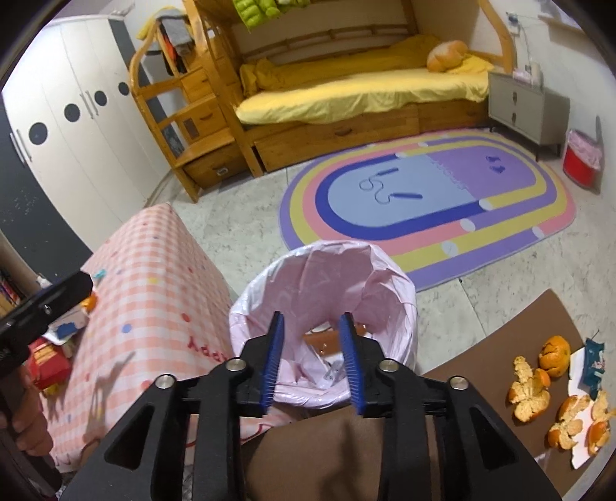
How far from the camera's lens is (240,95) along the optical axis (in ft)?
4.60

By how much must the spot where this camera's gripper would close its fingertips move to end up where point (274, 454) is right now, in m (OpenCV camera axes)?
(-0.041, 0.173, 0.065)

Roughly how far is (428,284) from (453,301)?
0.285 ft

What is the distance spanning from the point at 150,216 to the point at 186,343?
33.6 centimetres

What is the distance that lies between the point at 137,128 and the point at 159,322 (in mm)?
2287

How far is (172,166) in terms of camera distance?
114.3cm

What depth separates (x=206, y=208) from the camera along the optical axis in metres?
1.25

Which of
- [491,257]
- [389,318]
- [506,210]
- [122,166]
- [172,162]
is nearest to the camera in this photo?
[389,318]

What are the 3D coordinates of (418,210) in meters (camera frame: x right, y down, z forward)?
(0.385, -0.184, 0.779)

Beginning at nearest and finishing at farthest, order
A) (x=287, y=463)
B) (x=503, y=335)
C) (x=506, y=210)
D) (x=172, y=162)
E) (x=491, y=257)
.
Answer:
(x=287, y=463) < (x=503, y=335) < (x=491, y=257) < (x=506, y=210) < (x=172, y=162)

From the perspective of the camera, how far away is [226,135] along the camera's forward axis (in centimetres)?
120.8

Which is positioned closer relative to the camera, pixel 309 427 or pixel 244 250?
pixel 309 427

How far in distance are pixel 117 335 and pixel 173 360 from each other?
84mm

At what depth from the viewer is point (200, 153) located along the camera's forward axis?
45.79 inches

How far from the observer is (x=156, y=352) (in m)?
0.20

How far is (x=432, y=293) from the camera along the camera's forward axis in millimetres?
578

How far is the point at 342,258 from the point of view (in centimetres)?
40.8

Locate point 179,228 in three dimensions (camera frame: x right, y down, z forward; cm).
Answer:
(-30.7, -7.9, 49.2)

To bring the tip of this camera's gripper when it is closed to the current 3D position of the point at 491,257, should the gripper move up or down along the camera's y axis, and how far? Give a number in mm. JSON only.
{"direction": "up", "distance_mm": 51}

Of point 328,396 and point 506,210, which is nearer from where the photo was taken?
point 328,396

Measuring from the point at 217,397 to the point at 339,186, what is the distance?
40.22 inches

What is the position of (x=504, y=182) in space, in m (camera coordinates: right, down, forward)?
(0.856, -0.351, 0.745)

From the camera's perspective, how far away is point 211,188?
141.0cm

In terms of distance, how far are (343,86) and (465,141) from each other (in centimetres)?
75.2

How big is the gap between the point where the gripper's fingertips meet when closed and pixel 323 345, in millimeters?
410

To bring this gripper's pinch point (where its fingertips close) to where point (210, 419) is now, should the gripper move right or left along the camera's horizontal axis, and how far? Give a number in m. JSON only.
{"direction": "left", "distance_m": 0.029}
